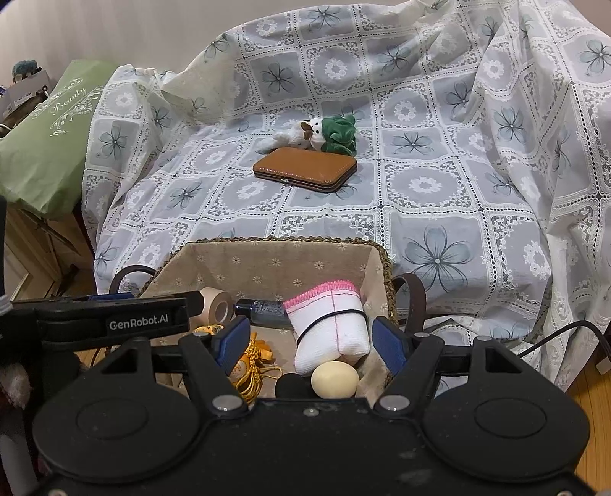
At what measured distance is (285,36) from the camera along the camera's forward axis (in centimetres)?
45.8

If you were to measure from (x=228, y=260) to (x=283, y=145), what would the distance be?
24.9cm

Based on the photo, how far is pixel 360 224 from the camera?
30.2 cm

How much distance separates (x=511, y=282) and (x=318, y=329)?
200mm

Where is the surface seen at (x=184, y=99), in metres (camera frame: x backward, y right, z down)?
(-0.563, -0.308, -0.366)

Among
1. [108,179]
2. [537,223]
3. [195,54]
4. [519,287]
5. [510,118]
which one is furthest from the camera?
[195,54]

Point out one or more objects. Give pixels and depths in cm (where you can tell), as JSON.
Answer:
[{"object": "plush dog", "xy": [328, 132], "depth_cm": 40.5}, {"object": "lace-covered sofa", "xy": [439, 214]}]

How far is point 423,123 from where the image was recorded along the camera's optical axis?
0.483m

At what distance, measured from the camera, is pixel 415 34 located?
0.418 meters

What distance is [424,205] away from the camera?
31.4 cm

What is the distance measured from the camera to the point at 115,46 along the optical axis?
481 mm

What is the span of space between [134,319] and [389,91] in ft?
1.926

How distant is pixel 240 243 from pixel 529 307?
1.077 feet

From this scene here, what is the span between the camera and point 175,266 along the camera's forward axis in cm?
29.0

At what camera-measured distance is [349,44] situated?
452 millimetres

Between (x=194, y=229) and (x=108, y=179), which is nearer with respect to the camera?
(x=194, y=229)

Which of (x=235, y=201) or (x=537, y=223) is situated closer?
(x=537, y=223)

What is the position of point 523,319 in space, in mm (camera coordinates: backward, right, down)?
(-253, 238, 76)
